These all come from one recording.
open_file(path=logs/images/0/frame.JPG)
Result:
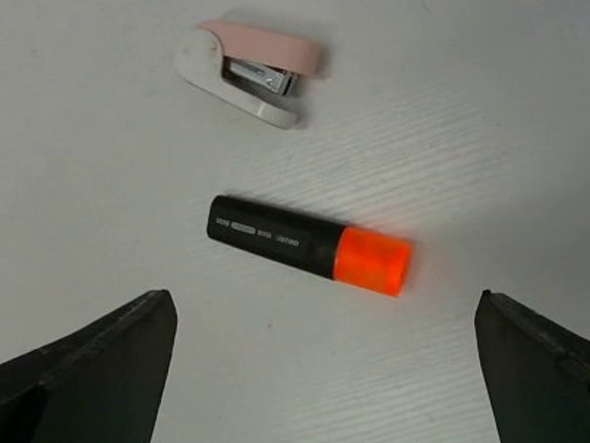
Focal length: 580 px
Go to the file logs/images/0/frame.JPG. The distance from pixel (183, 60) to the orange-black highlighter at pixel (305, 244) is 11 cm.
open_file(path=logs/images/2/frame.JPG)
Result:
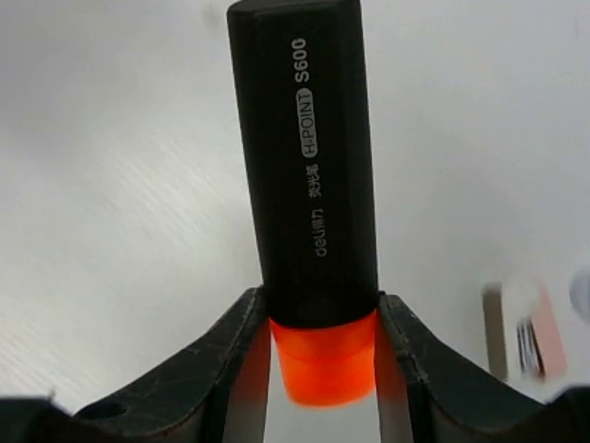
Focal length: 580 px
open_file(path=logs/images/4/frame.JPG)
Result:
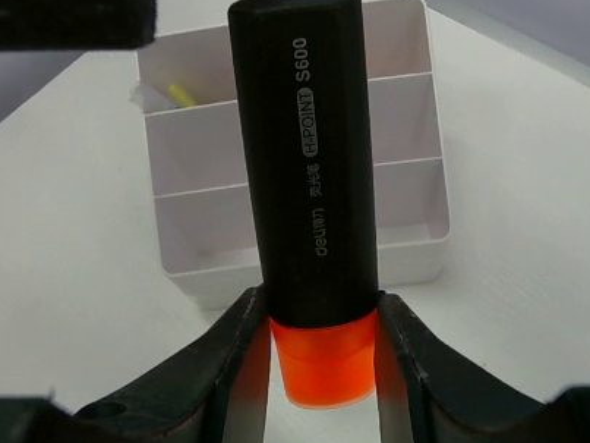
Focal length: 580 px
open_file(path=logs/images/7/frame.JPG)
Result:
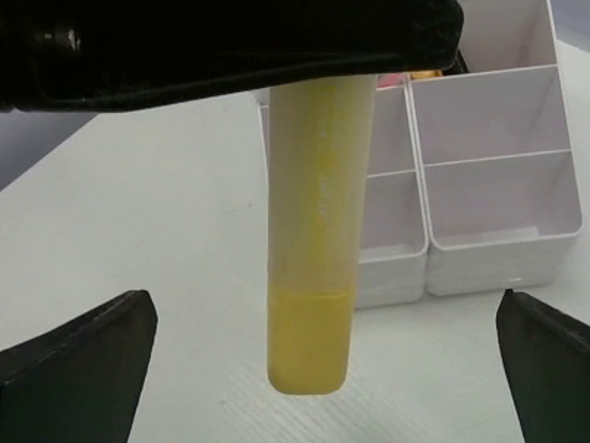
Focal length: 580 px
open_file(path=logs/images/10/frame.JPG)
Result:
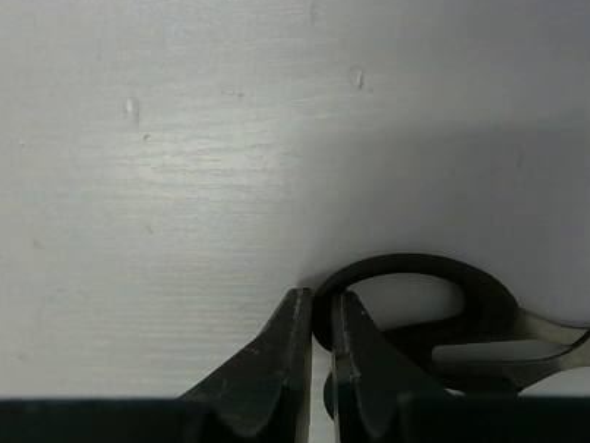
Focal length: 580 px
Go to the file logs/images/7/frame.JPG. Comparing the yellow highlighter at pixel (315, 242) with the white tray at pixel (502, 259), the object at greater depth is the white tray.
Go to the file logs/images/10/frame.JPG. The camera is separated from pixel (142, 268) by 15 cm.
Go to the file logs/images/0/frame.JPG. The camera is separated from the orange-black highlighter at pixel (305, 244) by 28 cm.
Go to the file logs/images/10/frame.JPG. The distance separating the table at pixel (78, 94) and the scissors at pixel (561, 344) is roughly 13 cm.
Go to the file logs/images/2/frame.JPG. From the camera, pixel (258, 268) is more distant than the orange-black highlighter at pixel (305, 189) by 23 cm.
